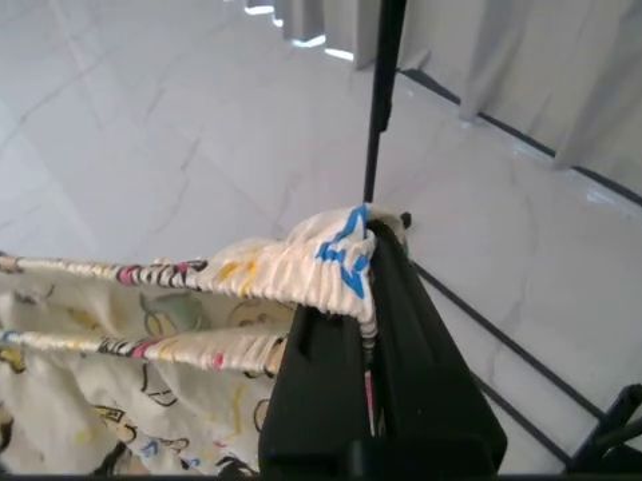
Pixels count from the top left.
- I want to know how far point (52, 64) is from point (411, 68).
A. 1.56 m B. 0.89 m
- A.
- Between point (209, 242) and point (273, 152), how far is it?
A. 0.63 m B. 0.44 m C. 0.91 m
- B.
- Please tell me the depth of point (526, 51) as seen from the camera.
A. 1.39 m B. 0.81 m
- A.
- What distance separates point (411, 68) from the camera?
A. 1.80 m B. 0.79 m C. 2.72 m D. 1.20 m
- A.
- From the camera, how far is point (111, 30)?
A. 3.68 m B. 2.07 m C. 6.56 m
- B.
- In terms of depth, which comes first from the camera: point (52, 64) or point (273, 152)?
A. point (52, 64) B. point (273, 152)
- B.
- How far into the scene is point (209, 242), counting from the camera?
A. 5.15 m B. 2.59 m C. 1.30 m
- C.
